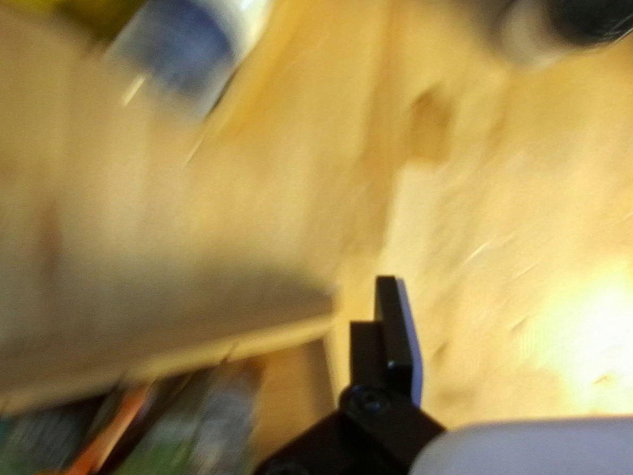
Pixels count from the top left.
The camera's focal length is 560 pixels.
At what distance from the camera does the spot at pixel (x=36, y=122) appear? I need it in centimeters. The spot at pixel (x=36, y=122) sits about 37.7 cm away.
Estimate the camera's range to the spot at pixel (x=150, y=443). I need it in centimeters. It's 30.2 cm away.
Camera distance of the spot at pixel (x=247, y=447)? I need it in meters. Depth: 0.300 m.
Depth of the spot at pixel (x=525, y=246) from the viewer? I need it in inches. The camera is 14.9 in from the spot at pixel (x=525, y=246).
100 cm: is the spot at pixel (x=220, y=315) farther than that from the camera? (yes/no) no
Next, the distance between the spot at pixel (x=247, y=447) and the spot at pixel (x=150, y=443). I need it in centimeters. Around 5.3 cm, point to point.
